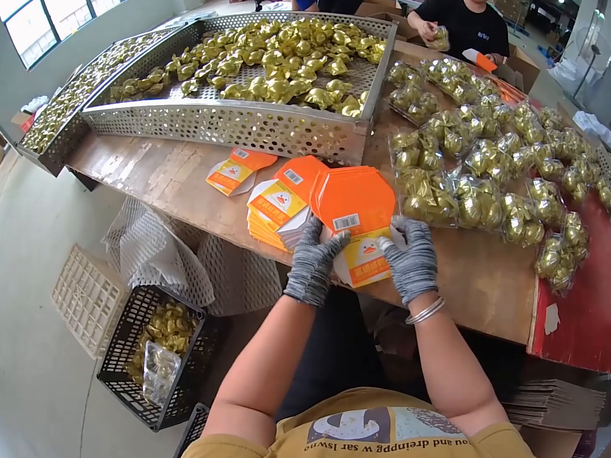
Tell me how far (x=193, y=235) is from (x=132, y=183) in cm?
41.9

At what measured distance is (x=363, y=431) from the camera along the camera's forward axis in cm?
21.3

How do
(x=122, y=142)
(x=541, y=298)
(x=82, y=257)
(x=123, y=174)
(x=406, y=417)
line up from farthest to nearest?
(x=82, y=257), (x=122, y=142), (x=123, y=174), (x=541, y=298), (x=406, y=417)

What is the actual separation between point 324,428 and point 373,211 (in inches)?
12.31

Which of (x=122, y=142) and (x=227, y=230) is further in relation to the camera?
(x=122, y=142)

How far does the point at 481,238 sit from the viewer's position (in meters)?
0.439

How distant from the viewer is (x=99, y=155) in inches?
26.09

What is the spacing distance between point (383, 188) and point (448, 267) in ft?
0.660

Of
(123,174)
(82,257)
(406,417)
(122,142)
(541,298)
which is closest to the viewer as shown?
(406,417)

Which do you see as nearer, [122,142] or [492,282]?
[492,282]

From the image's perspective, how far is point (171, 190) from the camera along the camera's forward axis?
545 millimetres

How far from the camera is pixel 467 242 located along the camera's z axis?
43.9cm

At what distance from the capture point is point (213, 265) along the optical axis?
0.871 m

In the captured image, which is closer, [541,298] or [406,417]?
[406,417]

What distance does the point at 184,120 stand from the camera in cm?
54.5

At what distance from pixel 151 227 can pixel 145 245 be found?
0.131 meters

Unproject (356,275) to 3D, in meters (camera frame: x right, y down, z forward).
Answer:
(0.078, 0.071, 0.387)

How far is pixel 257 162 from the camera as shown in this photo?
54.9cm

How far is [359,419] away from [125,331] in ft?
2.720

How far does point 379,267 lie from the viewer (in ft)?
1.269

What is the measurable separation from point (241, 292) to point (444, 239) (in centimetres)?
71.1

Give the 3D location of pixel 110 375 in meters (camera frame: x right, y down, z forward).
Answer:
(-0.692, 0.505, 0.587)

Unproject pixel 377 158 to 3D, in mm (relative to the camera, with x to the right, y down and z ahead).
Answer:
(163, -162, 552)
